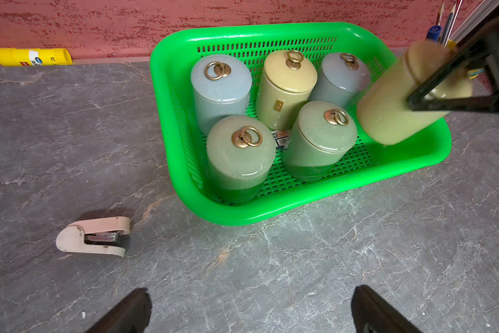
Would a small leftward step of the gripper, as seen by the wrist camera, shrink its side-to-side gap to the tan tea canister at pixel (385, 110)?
no
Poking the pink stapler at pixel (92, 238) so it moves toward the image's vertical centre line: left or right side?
left
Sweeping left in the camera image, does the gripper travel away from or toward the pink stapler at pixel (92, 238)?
toward
